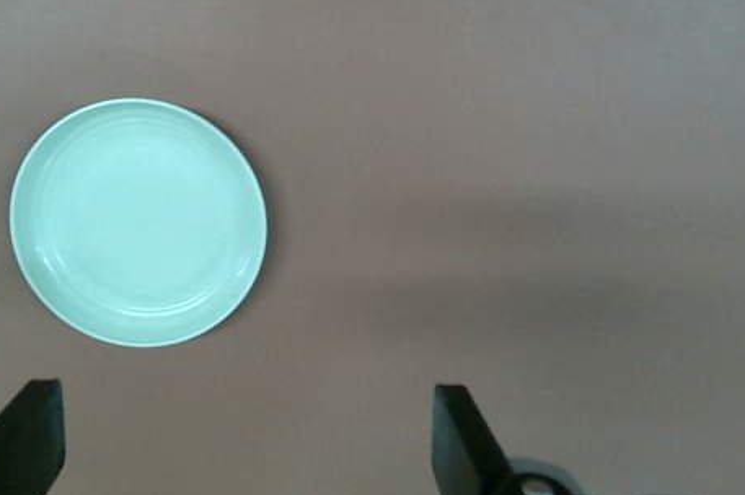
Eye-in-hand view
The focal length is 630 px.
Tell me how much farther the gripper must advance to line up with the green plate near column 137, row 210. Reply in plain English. Depth-wise, along the approach, the green plate near column 137, row 210 lies in front of the fingers by 34.5 centimetres.
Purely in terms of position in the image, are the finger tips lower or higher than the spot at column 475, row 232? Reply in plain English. In the image, the finger tips appear lower than the spot at column 475, row 232.
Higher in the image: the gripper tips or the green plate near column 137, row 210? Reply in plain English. The green plate near column 137, row 210 is higher in the image.
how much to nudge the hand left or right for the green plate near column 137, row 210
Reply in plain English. Seen from the wrist camera, the green plate near column 137, row 210 is offset from the fingertips by 11.3 centimetres left.
